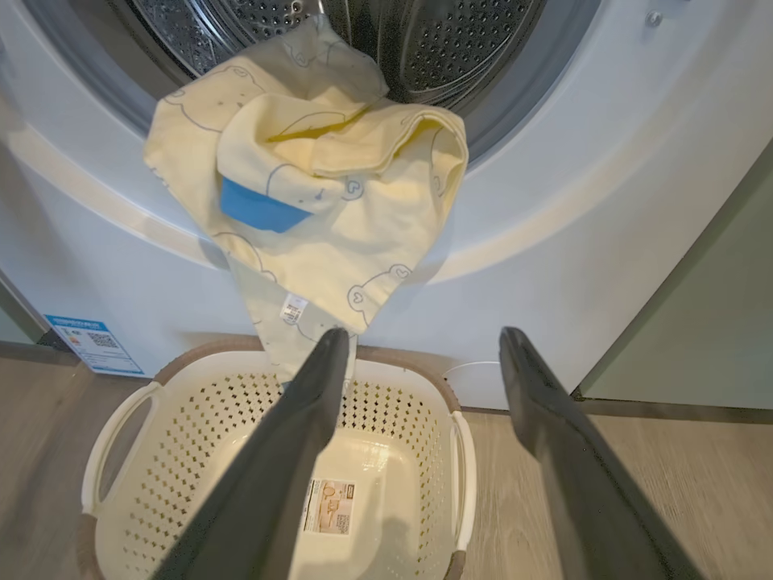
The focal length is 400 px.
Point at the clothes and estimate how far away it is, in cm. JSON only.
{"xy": [330, 218], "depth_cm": 28.3}
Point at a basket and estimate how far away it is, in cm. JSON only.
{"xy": [168, 460], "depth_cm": 38.0}
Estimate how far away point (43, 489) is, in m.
0.412
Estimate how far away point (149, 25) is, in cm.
29.4
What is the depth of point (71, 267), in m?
0.340
